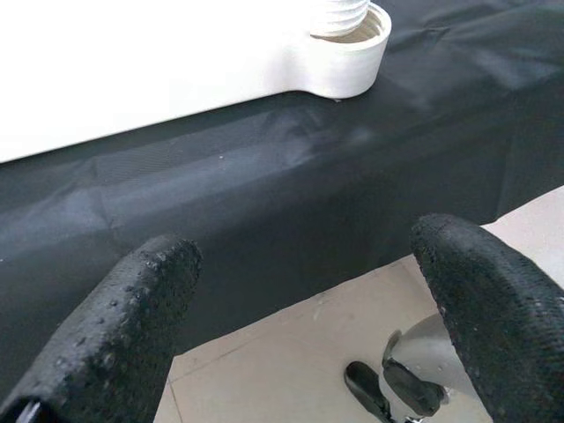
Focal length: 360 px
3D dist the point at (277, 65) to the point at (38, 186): 168mm.
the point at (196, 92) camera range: 235mm.
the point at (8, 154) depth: 224mm.
